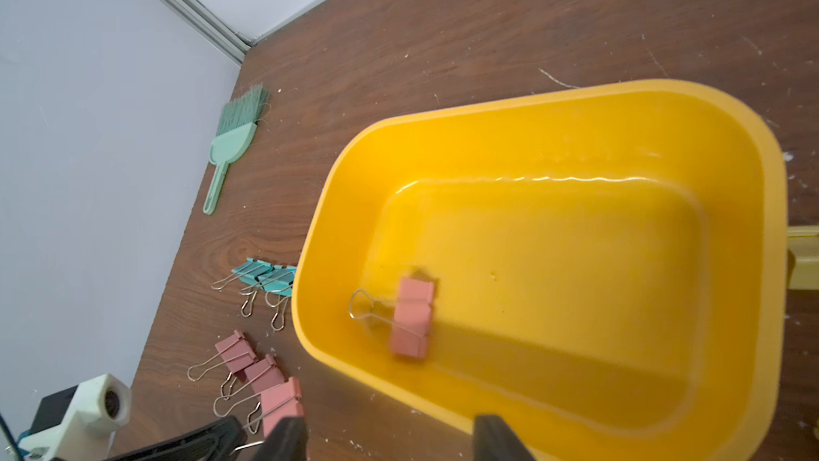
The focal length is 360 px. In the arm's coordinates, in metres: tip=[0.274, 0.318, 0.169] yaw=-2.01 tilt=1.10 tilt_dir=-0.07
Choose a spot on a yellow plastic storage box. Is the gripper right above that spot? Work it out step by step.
Yellow plastic storage box: at (537, 144)
Where the gripper would land: (528, 447)
Offset right in the image ≈ 0.048 m
Offset up in the image ≈ 0.153 m
Image right, in the arm's axes = (cos(yaw), sin(yaw)) = (cos(-2.01), sin(-2.01)) = (-0.425, -0.905)
Image up, in the arm's axes = (-sin(yaw), cos(yaw)) = (0.905, -0.425)
Move = offset right × image right + offset up × image up = 0.048 × (-0.425, -0.905) + 0.153 × (0.905, -0.425) = (0.118, -0.108) m
Goal = tip + move = (0.274, 0.318) + (0.118, -0.108) = (0.392, 0.210) m
Distance to move = √(0.118² + (-0.108)²) = 0.160 m
Lined up (within 0.02 m)? 0.160 ≥ 0.02, so no
